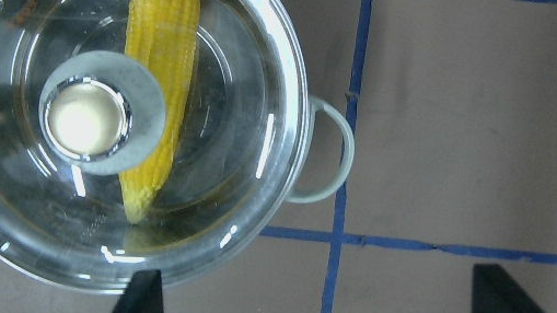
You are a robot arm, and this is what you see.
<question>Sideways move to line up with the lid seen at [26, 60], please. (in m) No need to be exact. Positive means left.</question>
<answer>0.20</answer>
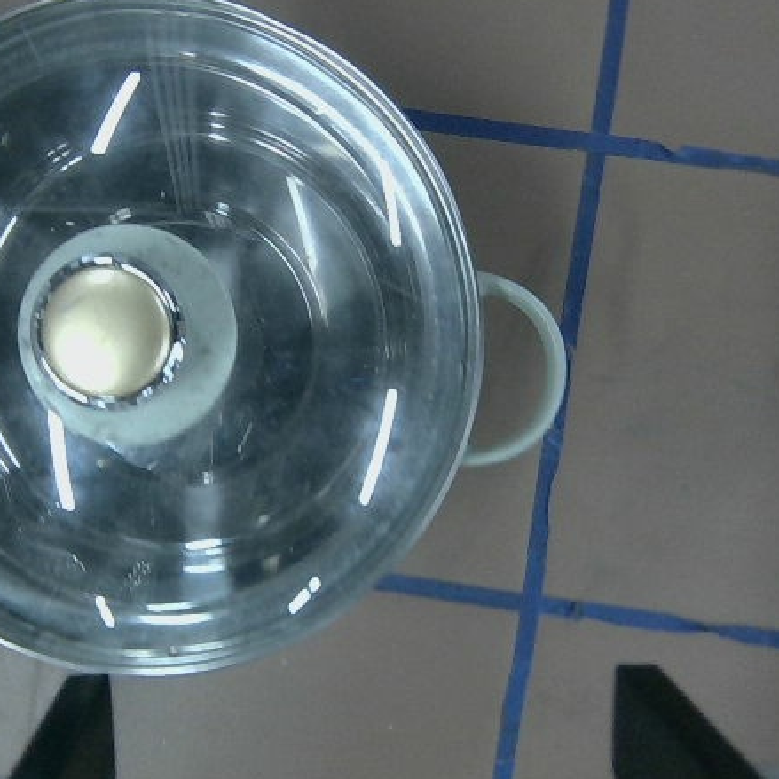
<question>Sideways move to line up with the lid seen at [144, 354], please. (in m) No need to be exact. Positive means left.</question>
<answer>0.06</answer>
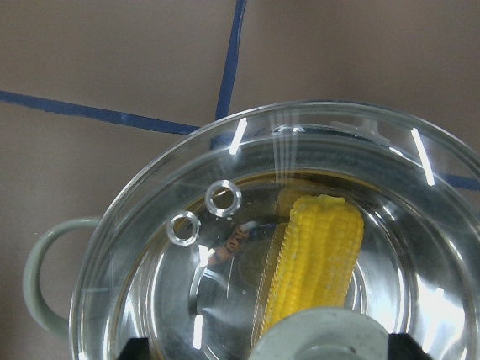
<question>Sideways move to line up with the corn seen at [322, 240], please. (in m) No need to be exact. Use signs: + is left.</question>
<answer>-0.04</answer>
